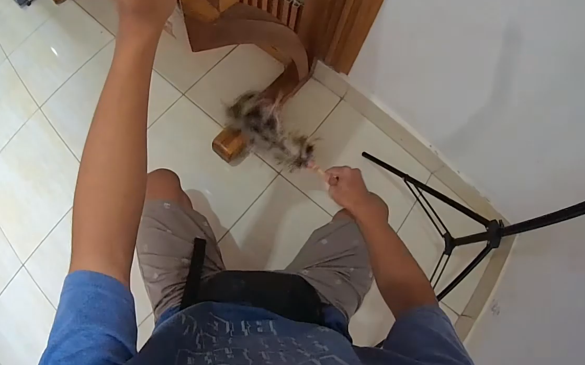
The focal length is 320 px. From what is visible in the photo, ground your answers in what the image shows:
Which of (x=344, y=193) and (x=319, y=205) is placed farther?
(x=319, y=205)

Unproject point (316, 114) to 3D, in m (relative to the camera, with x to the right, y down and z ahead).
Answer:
(0.079, -0.217, 1.014)

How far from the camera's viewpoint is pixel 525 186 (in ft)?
2.60

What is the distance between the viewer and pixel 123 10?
226 millimetres

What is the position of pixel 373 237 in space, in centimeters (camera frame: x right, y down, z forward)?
(14.3, 10.0, 55.2)

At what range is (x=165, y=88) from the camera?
3.137ft

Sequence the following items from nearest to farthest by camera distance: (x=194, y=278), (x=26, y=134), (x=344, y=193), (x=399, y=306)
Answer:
(x=399, y=306), (x=194, y=278), (x=344, y=193), (x=26, y=134)

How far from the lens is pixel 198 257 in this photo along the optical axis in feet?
1.96

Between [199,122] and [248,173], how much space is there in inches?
8.70

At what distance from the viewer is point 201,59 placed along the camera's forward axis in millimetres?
970

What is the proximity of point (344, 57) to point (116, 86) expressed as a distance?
2.454ft

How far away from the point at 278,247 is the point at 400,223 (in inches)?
15.54

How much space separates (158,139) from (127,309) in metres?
0.76

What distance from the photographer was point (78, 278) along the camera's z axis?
0.25m

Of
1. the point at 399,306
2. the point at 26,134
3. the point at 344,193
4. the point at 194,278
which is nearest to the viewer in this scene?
the point at 399,306

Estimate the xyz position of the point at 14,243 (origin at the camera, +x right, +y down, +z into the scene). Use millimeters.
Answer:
(-895, 250, 751)

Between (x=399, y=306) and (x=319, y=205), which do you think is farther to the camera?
(x=319, y=205)

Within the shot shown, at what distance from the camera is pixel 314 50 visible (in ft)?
2.94

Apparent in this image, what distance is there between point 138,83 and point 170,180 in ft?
1.49

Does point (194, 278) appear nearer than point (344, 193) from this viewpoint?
Yes

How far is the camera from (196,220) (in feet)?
2.21

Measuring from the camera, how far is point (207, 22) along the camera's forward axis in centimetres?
34.3

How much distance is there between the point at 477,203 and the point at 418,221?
23.2 centimetres
